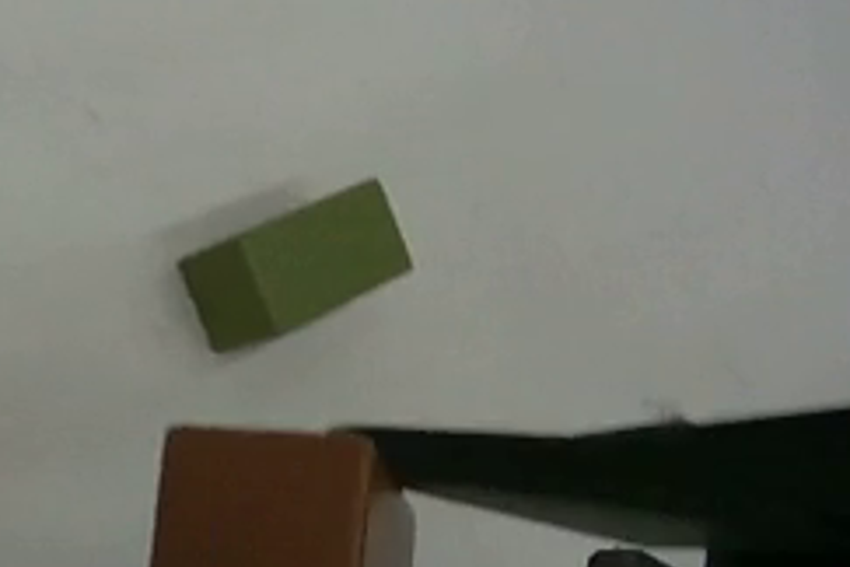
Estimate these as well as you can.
> Does the right side of the frame lie nearer to the brown block at (285, 530) than the left side does?
a: no b: yes
a
> A puck slides from the brown block at (285, 530) horizontally toward the right border of the image. Will it go over the image's central vertical line?
a: no b: yes
b
> Taking the top-left corner as the origin, which would have the minimum y pixel coordinate, the brown block at (285, 530) or the green block at (299, 267)?
a: the brown block b: the green block
b
> To crop the green block at (299, 267) out of the photo while keeping the brown block at (285, 530), which edge should you trim from: bottom or top?
a: bottom b: top
b
